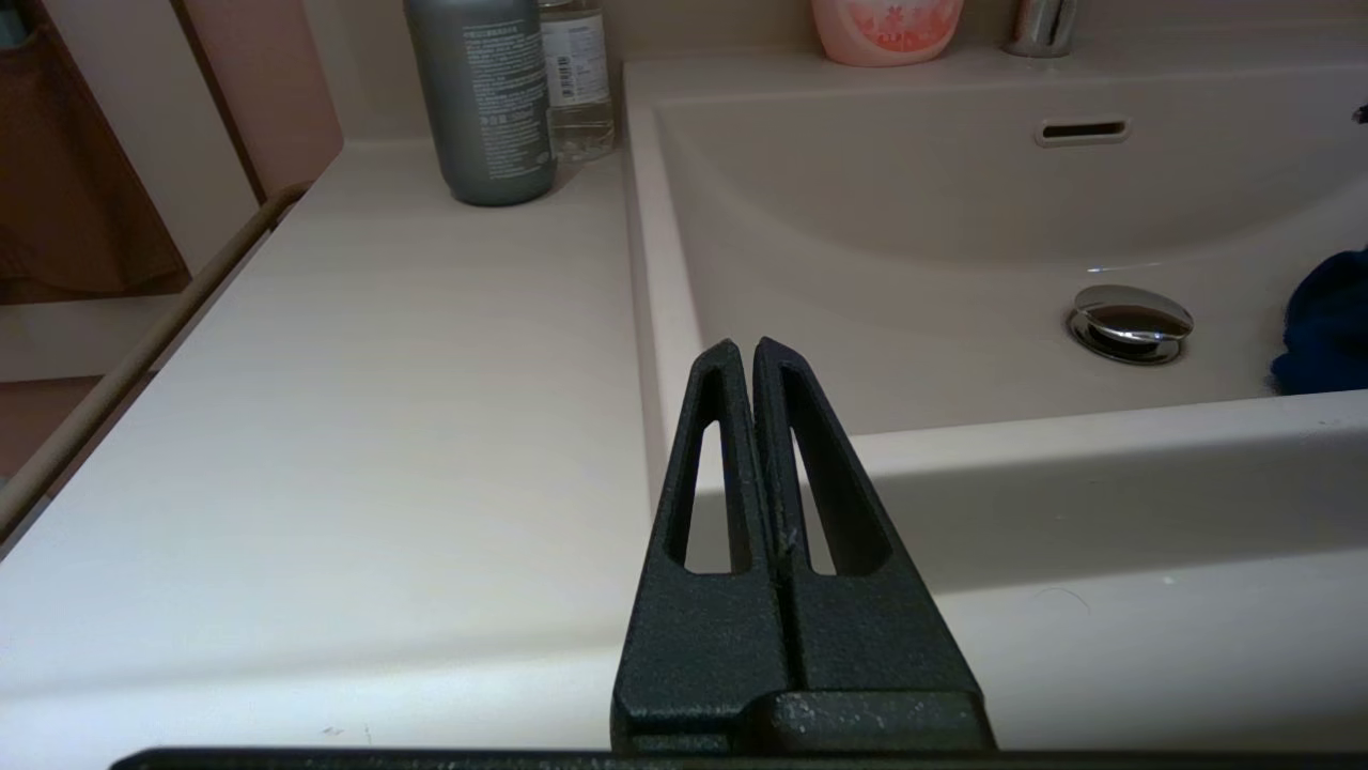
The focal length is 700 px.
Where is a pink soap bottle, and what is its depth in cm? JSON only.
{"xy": [881, 33], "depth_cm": 46.3}
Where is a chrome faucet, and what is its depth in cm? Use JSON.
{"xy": [1042, 33], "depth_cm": 48.1}
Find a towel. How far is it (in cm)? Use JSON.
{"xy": [1322, 365], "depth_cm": 35.6}
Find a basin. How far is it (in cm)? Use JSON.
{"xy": [885, 215], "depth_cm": 47.1}
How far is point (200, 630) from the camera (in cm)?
21.1
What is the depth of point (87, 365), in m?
0.620
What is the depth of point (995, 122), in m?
0.454
